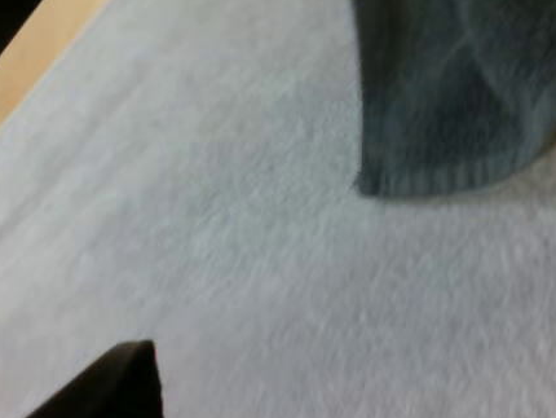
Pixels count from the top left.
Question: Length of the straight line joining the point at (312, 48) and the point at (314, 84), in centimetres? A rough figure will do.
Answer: 2cm

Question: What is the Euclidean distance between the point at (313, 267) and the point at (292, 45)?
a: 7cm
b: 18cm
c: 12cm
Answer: c

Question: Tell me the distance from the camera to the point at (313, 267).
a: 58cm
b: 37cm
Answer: b

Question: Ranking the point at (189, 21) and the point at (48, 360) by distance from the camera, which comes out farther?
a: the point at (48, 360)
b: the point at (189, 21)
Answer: a

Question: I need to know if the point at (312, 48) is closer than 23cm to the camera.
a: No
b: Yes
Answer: a

